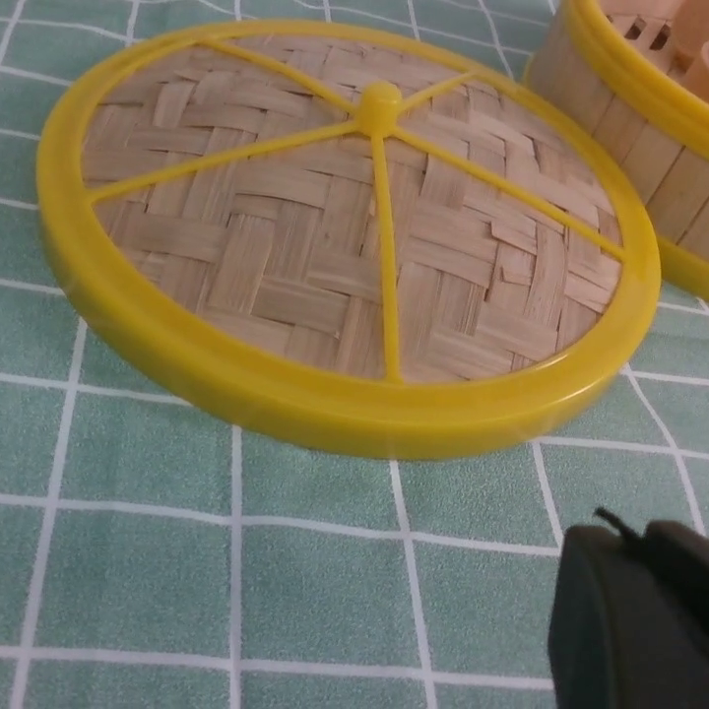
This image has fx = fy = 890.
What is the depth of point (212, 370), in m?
0.241
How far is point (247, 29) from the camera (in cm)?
35.4
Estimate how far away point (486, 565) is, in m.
0.240
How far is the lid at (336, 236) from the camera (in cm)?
28.6
